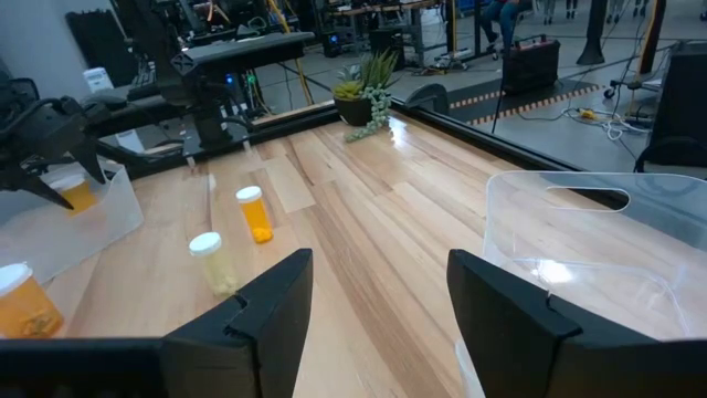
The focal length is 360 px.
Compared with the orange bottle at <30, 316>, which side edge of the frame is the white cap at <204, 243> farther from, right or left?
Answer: Left
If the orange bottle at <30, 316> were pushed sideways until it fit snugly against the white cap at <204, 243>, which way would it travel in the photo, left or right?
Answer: Right
